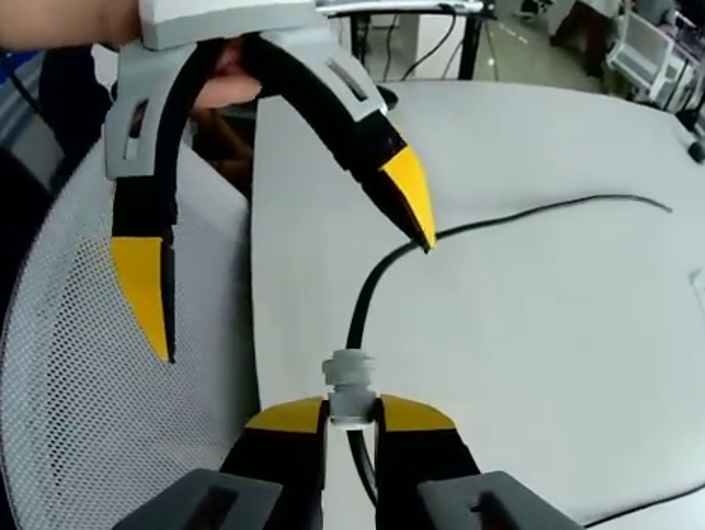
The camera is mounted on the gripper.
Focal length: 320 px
<question>Report the depth value at pixel (526, 316).</question>
<answer>Approx. 0.259 metres.</answer>
<question>How far away does pixel (550, 385) sit from the point where this was shot?</question>
<answer>Approx. 0.226 metres.</answer>
<question>For the log: distance between pixel (503, 73) and pixel (79, 260)?</question>
<answer>Approx. 2.628 metres.</answer>
<question>Looking at this photo, is pixel (503, 73) or pixel (290, 189) farther from where the picture was taken?</question>
<answer>Pixel (503, 73).</answer>
<question>How big is the depth gap between pixel (190, 441) and pixel (79, 260)?</question>
<answer>Approx. 0.035 metres.</answer>
